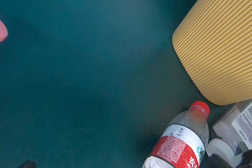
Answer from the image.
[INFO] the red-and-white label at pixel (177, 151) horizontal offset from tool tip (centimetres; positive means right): 7.9
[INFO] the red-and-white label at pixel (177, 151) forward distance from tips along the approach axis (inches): 3.5
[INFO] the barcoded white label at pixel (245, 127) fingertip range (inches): 12.5
